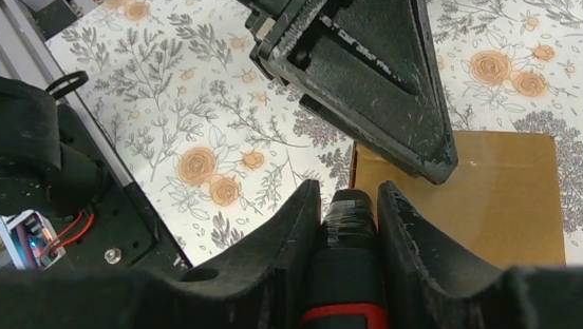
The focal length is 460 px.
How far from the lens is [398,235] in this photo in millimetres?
97

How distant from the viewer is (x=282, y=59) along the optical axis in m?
0.17

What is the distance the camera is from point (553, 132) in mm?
389

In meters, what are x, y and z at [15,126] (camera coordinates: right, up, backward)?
(-0.197, 0.029, -0.354)

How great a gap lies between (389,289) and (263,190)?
0.33 metres

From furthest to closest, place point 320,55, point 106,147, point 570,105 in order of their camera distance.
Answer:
1. point 106,147
2. point 570,105
3. point 320,55

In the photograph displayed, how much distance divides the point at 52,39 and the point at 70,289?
2.003 ft

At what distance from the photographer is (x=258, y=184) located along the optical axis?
1.444 feet

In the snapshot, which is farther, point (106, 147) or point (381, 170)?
point (106, 147)

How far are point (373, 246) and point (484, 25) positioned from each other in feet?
1.33

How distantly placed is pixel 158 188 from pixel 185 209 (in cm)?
3.7

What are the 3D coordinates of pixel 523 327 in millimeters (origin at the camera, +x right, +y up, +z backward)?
(18, -13, -35)

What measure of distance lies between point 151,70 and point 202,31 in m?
0.07

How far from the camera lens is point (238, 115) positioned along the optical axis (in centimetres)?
47.1

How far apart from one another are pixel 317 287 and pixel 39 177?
0.34 metres

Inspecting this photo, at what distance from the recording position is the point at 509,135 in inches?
9.39

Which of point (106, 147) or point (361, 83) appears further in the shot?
point (106, 147)

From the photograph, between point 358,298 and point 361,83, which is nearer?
point 358,298

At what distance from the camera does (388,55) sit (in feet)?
0.57

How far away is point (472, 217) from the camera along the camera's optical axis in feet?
0.75

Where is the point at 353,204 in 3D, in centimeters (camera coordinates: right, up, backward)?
(2.0, -1.2, -14.4)

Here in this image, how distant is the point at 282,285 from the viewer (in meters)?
0.08

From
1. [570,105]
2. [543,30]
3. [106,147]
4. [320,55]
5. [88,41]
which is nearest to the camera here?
[320,55]
